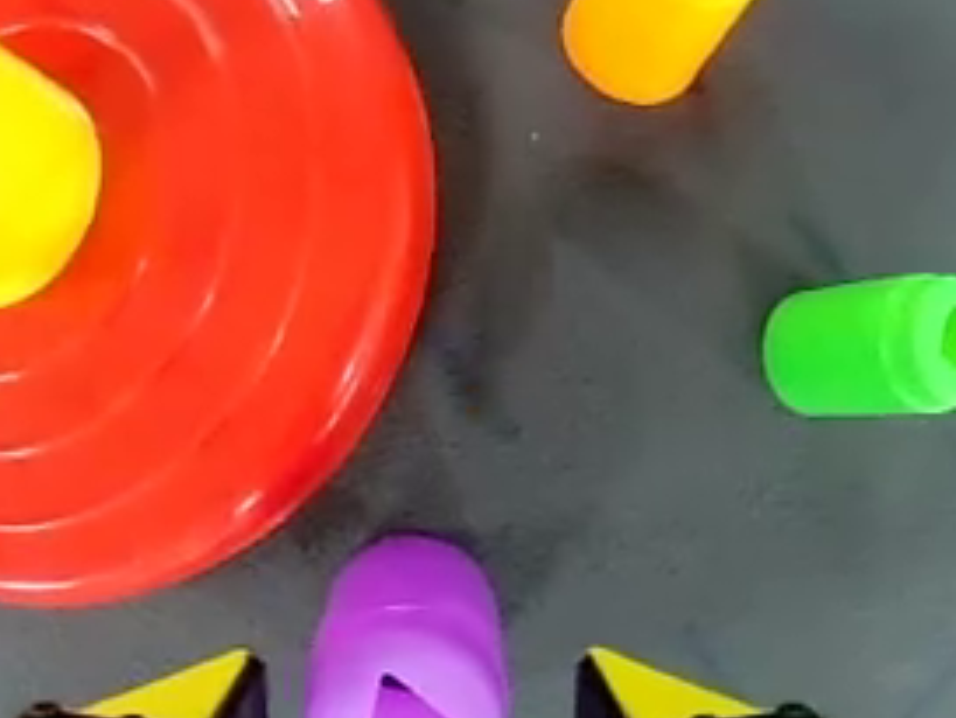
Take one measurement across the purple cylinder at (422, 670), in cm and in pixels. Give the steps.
True size ≈ 2.9 cm
Endpoints: (309, 670), (506, 670)
Apparent size = 506 - 309 = 197 px
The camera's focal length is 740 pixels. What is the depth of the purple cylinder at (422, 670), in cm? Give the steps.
Depth = focal length · true size / apparent size = 740 · 2.9 / 197 = 10.9 cm
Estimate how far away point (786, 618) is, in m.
0.151
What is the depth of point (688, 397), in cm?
15.0
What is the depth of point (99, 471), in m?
0.127
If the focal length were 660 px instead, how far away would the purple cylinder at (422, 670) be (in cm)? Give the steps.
Depth = focal length · true size / apparent size = 660 · 2.9 / 197 = 9.7 cm
